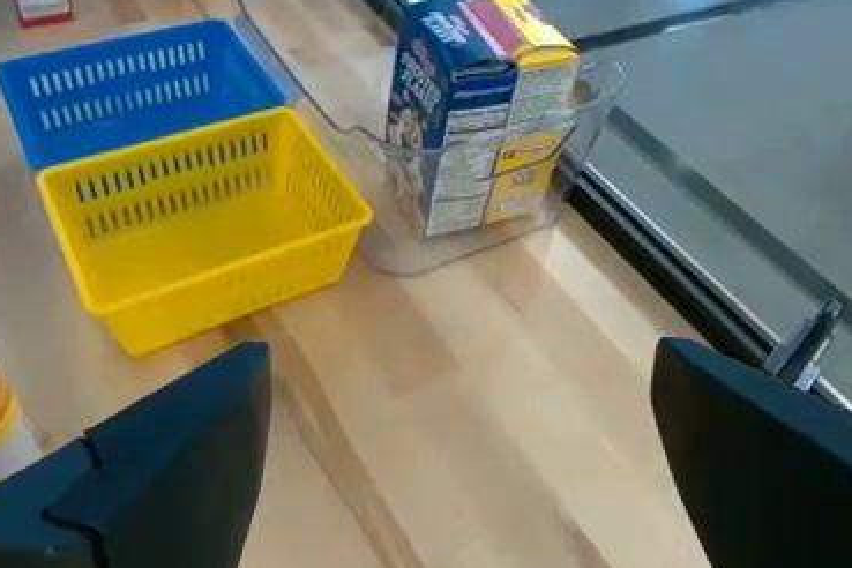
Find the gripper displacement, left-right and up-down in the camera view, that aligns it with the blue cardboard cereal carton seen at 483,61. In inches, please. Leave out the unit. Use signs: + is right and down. [1.1, -0.5]
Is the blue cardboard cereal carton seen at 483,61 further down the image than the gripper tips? no
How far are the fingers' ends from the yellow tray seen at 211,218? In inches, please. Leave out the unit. 15.1
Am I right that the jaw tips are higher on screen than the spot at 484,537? yes
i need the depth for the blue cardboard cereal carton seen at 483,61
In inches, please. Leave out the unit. 15.3
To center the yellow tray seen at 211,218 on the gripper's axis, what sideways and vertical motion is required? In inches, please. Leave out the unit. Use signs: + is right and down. [-5.2, 3.4]
